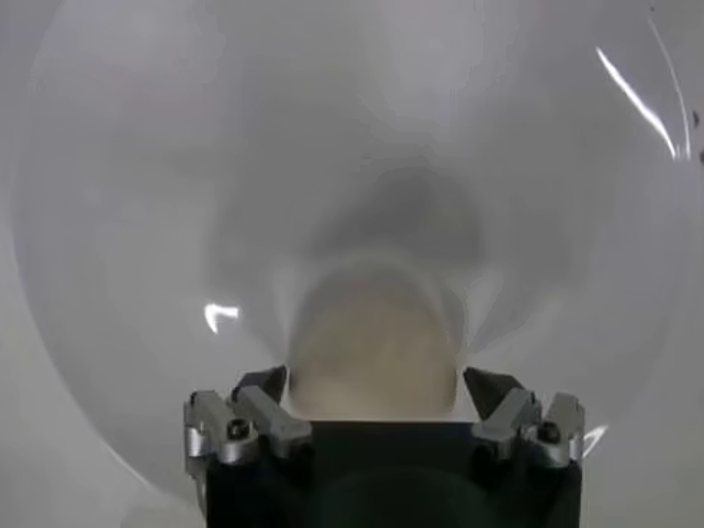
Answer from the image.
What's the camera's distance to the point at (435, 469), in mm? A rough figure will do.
The camera depth at the point at (435, 469) is 138 millimetres.

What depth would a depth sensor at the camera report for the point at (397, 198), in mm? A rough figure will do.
The distance between the camera and the point at (397, 198) comes out to 238 millimetres.

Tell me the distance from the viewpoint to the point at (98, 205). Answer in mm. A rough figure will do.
The point at (98, 205) appears at a camera distance of 218 millimetres.

